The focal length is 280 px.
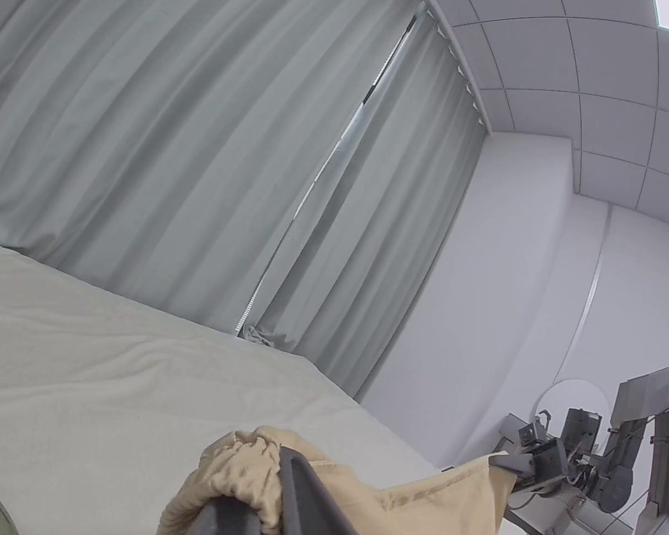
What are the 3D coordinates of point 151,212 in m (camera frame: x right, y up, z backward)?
(-0.671, 0.226, -0.922)

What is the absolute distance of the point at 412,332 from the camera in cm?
227.1

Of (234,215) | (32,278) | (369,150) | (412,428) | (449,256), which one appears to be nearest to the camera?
(32,278)

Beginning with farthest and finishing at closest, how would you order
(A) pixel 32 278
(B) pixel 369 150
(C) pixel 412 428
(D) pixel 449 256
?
(D) pixel 449 256 > (C) pixel 412 428 > (B) pixel 369 150 > (A) pixel 32 278

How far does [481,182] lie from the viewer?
8.104 ft

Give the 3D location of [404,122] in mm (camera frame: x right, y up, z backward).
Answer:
(450, 880, -1694)

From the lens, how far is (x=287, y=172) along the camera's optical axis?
1.285 meters

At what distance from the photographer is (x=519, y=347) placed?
6.567 feet

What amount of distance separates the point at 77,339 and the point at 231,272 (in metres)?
0.801

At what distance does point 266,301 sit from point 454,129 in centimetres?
195.7

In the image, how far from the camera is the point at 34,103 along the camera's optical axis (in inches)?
20.93

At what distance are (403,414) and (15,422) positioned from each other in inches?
91.44

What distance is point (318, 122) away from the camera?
133.4 centimetres

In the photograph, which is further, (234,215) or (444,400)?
(444,400)

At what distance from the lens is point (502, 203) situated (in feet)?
7.630

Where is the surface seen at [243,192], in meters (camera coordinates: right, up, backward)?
(-0.375, 0.325, -1.161)

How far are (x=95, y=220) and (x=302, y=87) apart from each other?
3.502 feet

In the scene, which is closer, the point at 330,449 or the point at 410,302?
the point at 330,449

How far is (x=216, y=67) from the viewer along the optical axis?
0.945 m

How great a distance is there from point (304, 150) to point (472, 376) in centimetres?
193.7

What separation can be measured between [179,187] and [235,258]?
0.397m

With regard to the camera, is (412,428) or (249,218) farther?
(412,428)

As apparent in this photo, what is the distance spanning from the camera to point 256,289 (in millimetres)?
1363
